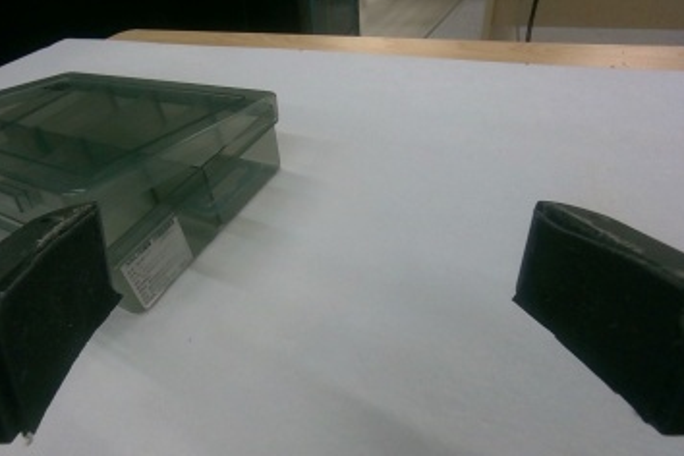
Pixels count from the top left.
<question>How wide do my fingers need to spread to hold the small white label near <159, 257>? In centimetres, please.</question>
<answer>3.4 centimetres</answer>
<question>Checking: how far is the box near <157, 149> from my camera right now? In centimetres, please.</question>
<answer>18.8 centimetres</answer>
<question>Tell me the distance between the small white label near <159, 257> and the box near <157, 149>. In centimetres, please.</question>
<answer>4.9 centimetres</answer>
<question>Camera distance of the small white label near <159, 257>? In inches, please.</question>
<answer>7.5 inches</answer>
